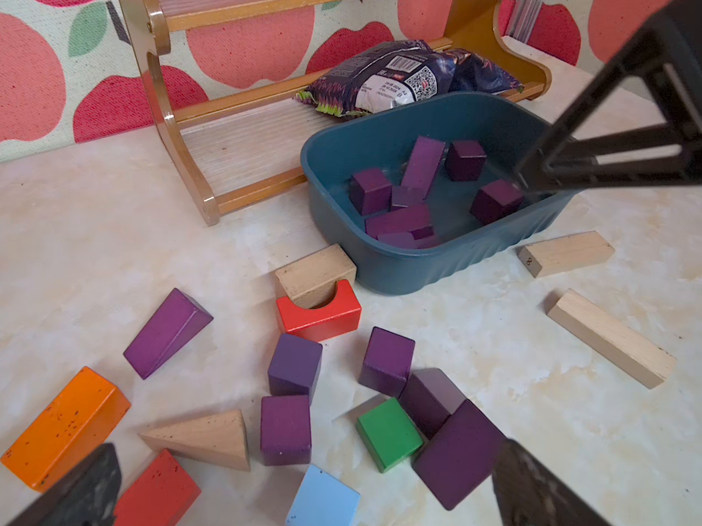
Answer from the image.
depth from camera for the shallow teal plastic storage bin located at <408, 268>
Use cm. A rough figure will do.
Roughly 27 centimeters from the viewpoint.
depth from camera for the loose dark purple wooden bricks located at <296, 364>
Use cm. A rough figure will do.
Roughly 24 centimeters from the viewpoint.
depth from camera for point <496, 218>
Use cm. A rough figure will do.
Roughly 36 centimeters from the viewpoint.
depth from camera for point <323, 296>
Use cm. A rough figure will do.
Roughly 29 centimeters from the viewpoint.
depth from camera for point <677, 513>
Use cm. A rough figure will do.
Roughly 25 centimeters from the viewpoint.
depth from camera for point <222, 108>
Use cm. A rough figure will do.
Roughly 44 centimeters from the viewpoint.
